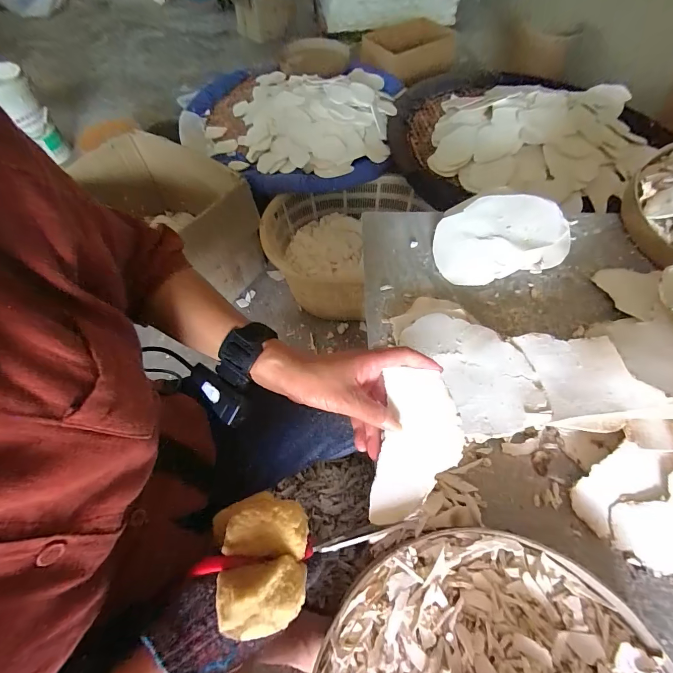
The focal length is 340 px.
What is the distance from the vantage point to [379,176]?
1.120m

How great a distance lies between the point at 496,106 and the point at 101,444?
1289mm

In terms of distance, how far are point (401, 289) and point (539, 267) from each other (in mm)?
212

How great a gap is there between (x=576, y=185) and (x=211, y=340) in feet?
3.456

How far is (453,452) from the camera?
0.313m

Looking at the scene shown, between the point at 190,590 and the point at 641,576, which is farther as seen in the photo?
the point at 641,576

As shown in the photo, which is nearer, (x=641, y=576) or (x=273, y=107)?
(x=641, y=576)

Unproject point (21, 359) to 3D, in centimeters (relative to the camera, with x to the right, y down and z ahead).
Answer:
(-16.3, 1.2, 17.7)

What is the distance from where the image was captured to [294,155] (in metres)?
1.086

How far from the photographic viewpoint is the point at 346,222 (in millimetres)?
1192

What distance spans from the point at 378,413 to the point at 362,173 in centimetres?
99.9

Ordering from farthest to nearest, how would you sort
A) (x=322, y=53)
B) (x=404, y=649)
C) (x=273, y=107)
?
(x=322, y=53) → (x=273, y=107) → (x=404, y=649)

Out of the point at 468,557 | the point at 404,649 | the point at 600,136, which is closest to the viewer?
the point at 404,649

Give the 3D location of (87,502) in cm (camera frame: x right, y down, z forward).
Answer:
(-15.4, 10.3, 21.1)

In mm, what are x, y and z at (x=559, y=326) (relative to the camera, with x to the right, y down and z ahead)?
(315, -15, 480)

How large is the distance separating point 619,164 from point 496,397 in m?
0.986

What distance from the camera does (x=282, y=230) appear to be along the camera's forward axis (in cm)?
106.5

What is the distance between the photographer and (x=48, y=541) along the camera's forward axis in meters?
0.189

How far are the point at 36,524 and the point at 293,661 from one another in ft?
1.230

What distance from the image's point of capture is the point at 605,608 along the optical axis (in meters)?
0.307

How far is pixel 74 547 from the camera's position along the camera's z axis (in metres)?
0.205

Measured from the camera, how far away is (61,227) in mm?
195

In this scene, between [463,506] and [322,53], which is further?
[322,53]
